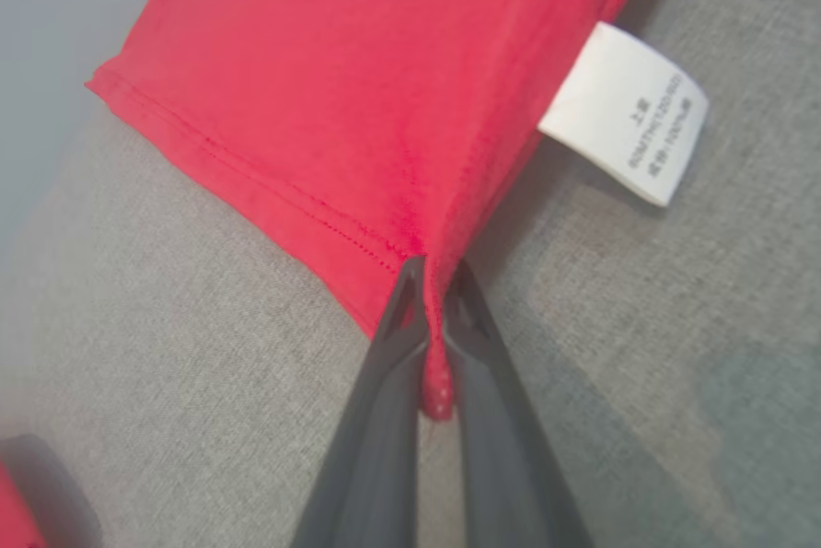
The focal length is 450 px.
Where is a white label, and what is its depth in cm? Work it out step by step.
Location: (623, 112)
Opposite edges: (601, 168), (666, 57)
Apparent size = sqrt((666 - 601)^2 + (168 - 57)^2) = 129 px
Real size ≈ 2.7 cm
Distance from the camera = focal length * real size / apparent size = 450 * 2.7 / 129 = 9.4 cm
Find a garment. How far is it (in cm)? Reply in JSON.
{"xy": [370, 52], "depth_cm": 15.5}
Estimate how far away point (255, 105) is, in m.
0.178
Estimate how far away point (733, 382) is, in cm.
9.1
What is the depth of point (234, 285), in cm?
15.2
